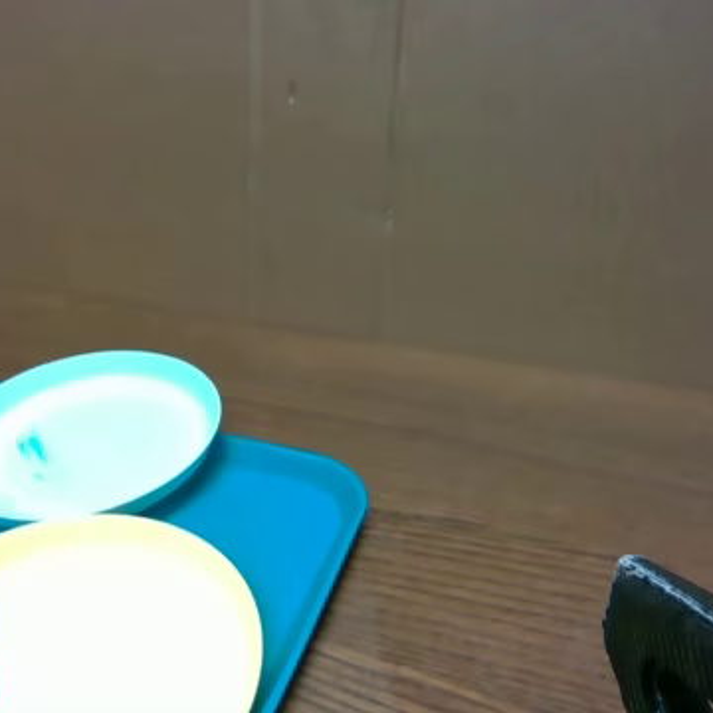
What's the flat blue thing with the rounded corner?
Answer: It's a blue tray.
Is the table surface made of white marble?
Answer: No, the table has a brown wood-grain surface.
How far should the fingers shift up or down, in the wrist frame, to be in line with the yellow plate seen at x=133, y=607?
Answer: 183 mm down.
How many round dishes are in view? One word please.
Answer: Two
